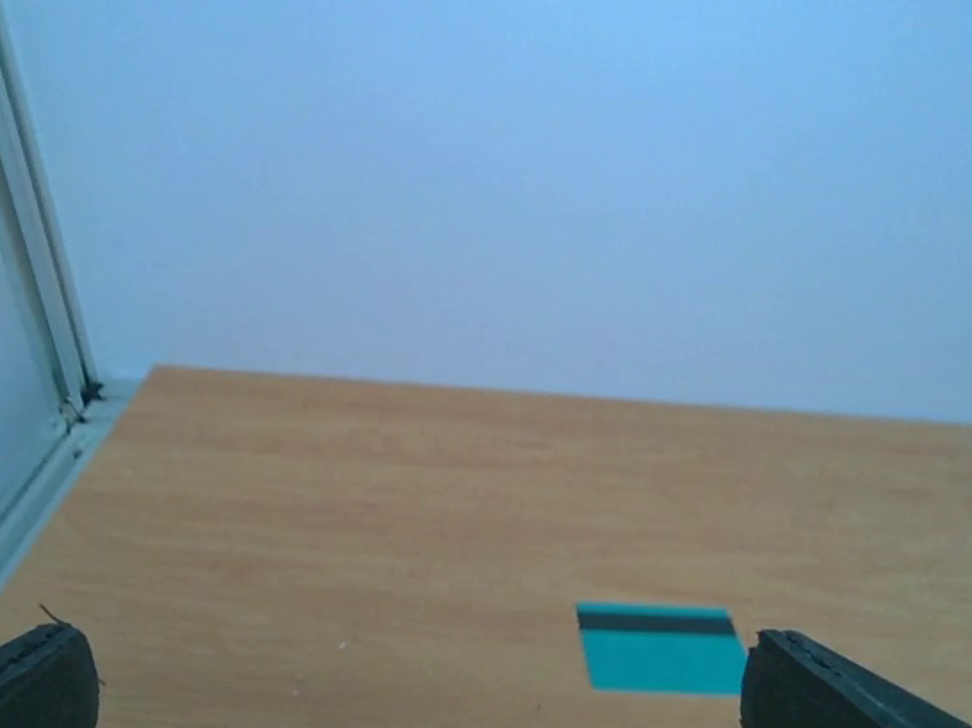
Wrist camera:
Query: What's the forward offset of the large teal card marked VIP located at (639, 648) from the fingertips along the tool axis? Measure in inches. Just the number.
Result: 8.1
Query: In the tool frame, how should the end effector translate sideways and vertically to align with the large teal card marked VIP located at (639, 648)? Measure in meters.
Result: right by 0.113, down by 0.192
